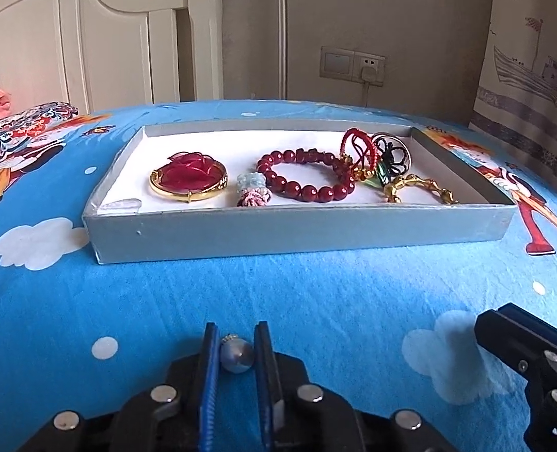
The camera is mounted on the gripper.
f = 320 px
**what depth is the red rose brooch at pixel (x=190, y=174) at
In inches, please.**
About 8.6 in

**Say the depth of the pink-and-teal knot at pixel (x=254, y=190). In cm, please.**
About 20.6 cm

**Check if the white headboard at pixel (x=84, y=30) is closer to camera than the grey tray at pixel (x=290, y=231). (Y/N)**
N

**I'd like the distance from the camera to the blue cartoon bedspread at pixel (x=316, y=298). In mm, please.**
About 153 mm

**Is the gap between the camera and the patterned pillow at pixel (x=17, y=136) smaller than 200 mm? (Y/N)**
N

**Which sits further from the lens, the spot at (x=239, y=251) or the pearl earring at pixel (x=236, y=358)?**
The spot at (x=239, y=251)

